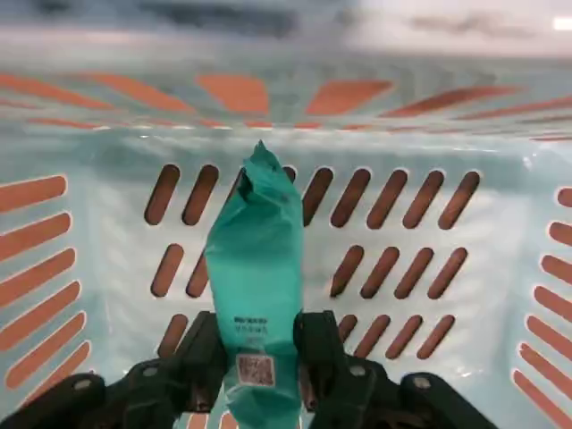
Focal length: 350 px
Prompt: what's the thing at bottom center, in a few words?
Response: teal packet with a printed square code

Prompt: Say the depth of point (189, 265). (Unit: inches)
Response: It's roughly 8.3 in from the lens.

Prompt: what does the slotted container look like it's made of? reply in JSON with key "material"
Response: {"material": "plastic"}

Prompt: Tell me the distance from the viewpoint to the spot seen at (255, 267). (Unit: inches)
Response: Around 4.4 in.

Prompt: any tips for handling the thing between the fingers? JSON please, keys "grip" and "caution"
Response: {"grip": "gentle, steady squeeze on both sides", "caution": "the wrapper looks thin and crinkly, so avoid crushing or tearing it"}

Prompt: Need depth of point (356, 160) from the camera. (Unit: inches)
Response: Roughly 7.7 in.

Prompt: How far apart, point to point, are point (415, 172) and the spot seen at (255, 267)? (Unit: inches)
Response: About 5.1 in apart.

